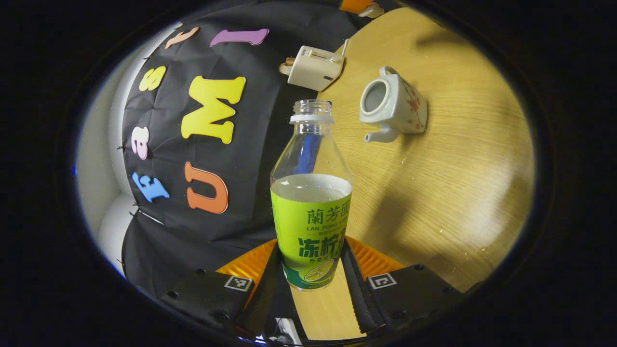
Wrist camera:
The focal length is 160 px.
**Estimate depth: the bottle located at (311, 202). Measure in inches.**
3.5in

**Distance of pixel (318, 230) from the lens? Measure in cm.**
9.3cm

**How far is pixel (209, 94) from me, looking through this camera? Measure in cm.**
47.0cm

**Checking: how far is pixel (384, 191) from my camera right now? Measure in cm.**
18.0cm

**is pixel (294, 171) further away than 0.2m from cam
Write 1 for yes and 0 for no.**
0

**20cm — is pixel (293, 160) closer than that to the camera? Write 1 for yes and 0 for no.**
1

